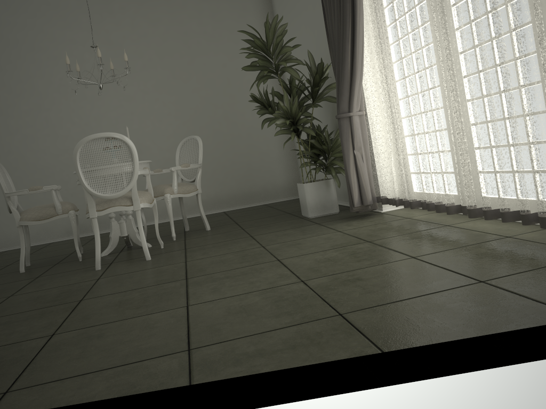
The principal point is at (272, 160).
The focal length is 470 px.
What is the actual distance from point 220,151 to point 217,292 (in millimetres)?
4764

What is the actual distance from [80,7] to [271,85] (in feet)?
9.84

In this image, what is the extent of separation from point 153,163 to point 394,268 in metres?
5.16

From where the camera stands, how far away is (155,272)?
3.23m

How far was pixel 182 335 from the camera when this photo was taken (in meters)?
1.88

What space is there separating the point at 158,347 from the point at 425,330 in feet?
3.21

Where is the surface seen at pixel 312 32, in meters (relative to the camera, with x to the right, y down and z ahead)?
(0.47, -1.52, 5.60)

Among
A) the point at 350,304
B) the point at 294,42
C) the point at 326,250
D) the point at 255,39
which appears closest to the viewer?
the point at 350,304

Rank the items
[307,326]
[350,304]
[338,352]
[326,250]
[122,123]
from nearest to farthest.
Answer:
[338,352] < [307,326] < [350,304] < [326,250] < [122,123]

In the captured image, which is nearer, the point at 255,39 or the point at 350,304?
the point at 350,304

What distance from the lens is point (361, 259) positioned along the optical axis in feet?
8.75

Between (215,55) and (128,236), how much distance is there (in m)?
3.46

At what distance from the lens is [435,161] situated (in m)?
3.20

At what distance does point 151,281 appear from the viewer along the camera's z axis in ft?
9.72

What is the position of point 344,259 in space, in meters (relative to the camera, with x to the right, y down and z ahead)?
(0.42, 0.58, 2.73)

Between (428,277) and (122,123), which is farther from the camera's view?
(122,123)

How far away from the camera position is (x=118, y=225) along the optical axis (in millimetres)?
4547

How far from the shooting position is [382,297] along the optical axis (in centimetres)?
194

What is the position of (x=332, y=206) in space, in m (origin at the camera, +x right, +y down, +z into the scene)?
(0.60, 0.48, 4.77)

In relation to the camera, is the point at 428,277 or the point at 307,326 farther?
the point at 428,277

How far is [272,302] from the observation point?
2.12 m

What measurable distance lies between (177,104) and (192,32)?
1.11 m

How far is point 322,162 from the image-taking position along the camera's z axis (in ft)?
15.4
